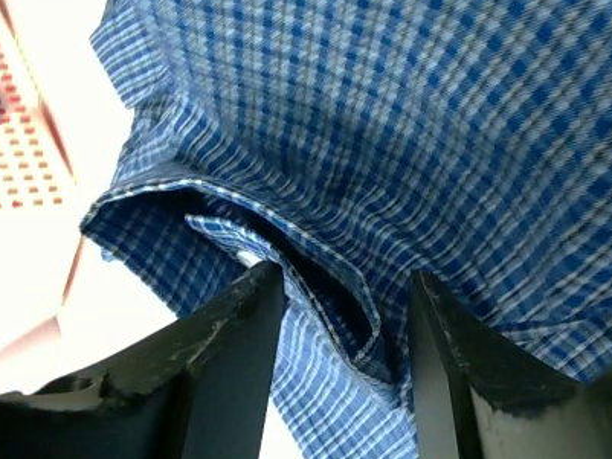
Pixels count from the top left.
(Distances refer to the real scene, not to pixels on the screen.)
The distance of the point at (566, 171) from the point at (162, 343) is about 3.4 inches.
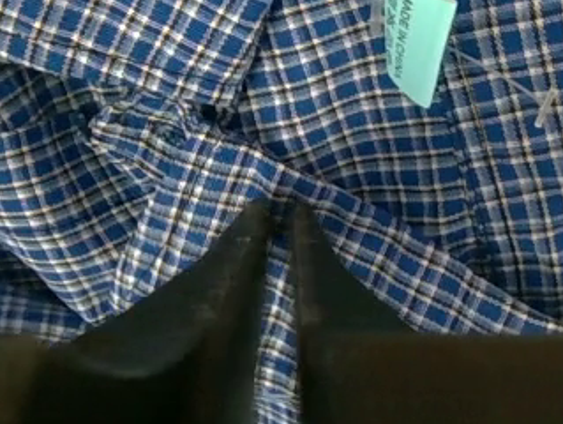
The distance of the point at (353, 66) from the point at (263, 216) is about 1.3 inches.
